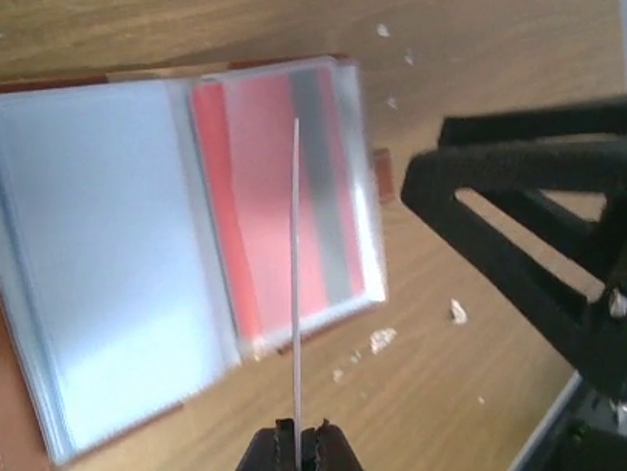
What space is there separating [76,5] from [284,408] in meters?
0.155

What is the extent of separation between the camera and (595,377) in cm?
15.3

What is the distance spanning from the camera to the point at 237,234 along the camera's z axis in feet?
0.651

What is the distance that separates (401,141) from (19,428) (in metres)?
0.200

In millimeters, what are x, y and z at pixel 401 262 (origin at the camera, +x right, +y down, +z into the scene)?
(41, 13, 287)

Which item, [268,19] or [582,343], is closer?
[582,343]

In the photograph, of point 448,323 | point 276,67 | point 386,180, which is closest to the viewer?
point 276,67

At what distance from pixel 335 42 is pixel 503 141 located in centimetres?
8.9

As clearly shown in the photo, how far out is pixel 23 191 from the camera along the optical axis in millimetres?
149

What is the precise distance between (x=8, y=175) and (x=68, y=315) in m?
0.039

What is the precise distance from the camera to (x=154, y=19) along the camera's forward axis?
0.616 feet

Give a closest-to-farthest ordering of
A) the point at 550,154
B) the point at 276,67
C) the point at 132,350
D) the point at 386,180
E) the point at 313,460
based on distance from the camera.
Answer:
1. the point at 313,460
2. the point at 550,154
3. the point at 132,350
4. the point at 276,67
5. the point at 386,180

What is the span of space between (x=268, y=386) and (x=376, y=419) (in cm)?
7.2

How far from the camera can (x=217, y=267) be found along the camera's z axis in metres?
0.194

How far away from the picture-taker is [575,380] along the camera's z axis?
17.94 inches

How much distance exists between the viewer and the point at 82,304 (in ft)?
0.526

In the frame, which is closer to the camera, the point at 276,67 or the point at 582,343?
the point at 582,343

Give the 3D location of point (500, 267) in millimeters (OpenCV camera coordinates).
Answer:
(50, 9, 165)

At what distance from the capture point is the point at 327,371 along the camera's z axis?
0.250 meters

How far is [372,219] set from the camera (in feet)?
0.765

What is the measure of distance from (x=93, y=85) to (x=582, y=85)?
397 millimetres

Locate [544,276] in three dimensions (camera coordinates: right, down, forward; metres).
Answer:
(0.062, 0.011, 0.164)

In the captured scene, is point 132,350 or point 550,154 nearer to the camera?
point 550,154
